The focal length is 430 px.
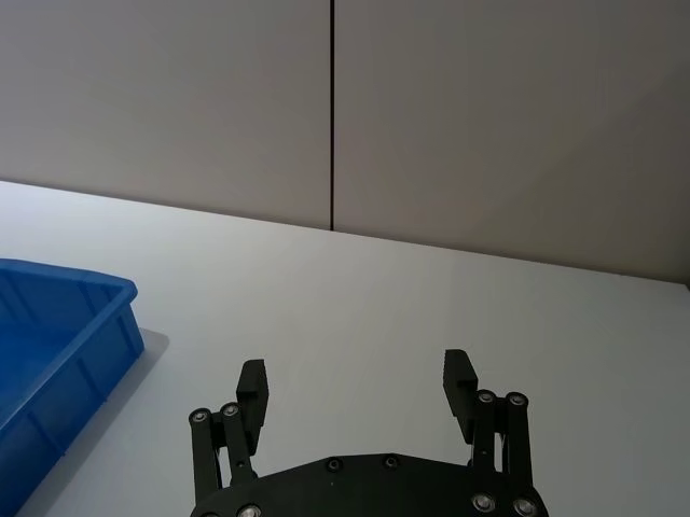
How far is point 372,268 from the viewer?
49.8 cm

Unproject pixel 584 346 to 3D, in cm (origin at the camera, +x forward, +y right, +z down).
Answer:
(40.4, 23.2, 8.4)

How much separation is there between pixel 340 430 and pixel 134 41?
1.561 feet

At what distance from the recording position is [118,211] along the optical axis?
1.918 feet

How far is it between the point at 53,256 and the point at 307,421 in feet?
1.27

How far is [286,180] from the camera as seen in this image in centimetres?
54.4

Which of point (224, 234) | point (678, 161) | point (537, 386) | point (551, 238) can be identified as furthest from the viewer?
point (224, 234)

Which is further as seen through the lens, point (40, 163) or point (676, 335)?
point (40, 163)

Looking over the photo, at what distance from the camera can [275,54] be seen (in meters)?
0.45

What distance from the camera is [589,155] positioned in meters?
0.43

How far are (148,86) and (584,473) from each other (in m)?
0.59

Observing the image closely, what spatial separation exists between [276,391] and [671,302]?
422 millimetres

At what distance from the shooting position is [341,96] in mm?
461

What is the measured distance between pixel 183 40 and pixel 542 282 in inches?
19.08

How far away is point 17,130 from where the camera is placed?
600mm

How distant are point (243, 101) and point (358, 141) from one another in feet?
0.47

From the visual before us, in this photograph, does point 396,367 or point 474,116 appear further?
point 474,116

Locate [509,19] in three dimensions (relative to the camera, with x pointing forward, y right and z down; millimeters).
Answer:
(378, 150, -215)

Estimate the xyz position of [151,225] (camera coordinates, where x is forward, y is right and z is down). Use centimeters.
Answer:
(55.9, -25.3, -4.4)

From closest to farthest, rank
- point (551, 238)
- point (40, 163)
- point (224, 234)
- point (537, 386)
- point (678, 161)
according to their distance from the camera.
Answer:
point (537, 386) < point (678, 161) < point (551, 238) < point (224, 234) < point (40, 163)

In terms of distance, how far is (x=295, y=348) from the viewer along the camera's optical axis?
0.40 metres

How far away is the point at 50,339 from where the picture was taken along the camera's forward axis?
1.297 ft

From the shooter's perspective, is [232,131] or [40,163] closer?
[232,131]
